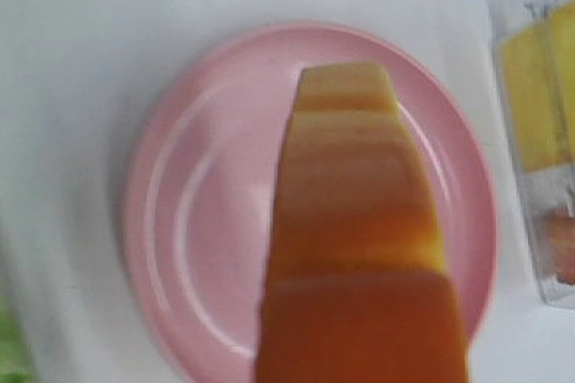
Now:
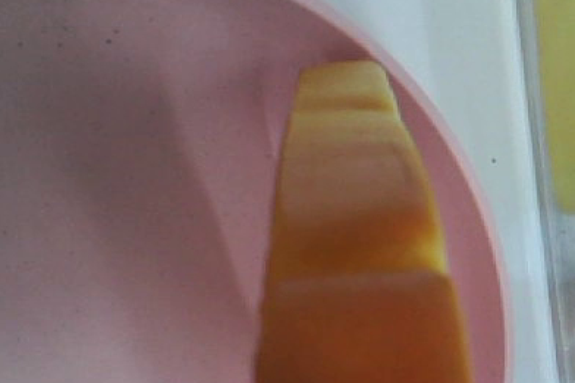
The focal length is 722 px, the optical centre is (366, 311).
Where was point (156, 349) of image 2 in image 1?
hidden
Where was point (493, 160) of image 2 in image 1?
[486, 143]
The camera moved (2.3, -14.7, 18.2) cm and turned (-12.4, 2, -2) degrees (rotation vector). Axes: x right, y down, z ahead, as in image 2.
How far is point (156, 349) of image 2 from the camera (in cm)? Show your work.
Same point in image 1: hidden, so can't triangulate
Depth by eye ≈ 18.1 cm
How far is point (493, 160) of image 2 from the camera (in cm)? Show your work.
Same point in image 1: (486, 143)
Lens distortion: small
Corrected for the turn = (486, 143) rotated by (12.4, -2, 2) degrees = (478, -27)
Parallax in y = -27 - 160 = -187 px
Pixels from centre = -27 - 311 = -338 px
Depth = (focal length * move down - pixels from centre * move ahead) / parallax = (722 * (-14.7) - (-338) * 18.2) / (-187) = (-10613.4 - (-6151.6)) / (-187) = -4461.8 / (-187) = 23.9 cm
